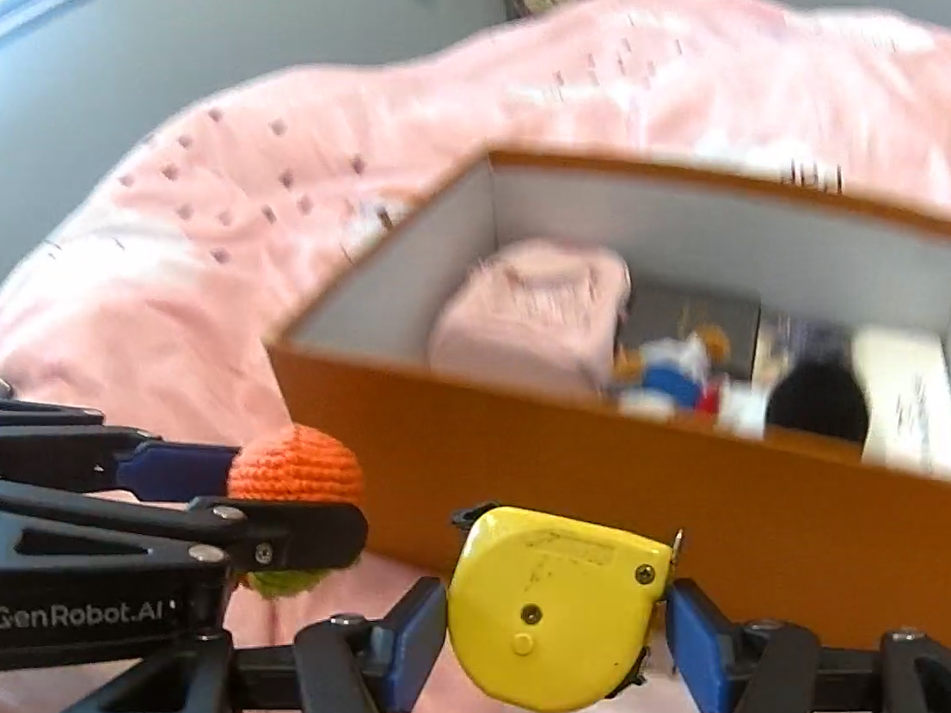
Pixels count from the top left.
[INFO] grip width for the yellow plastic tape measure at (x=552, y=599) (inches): 1.6
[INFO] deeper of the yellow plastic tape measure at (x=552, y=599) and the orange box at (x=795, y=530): orange box
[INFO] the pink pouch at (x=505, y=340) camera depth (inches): 12.1
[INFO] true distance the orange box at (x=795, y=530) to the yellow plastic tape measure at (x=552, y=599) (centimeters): 10.5
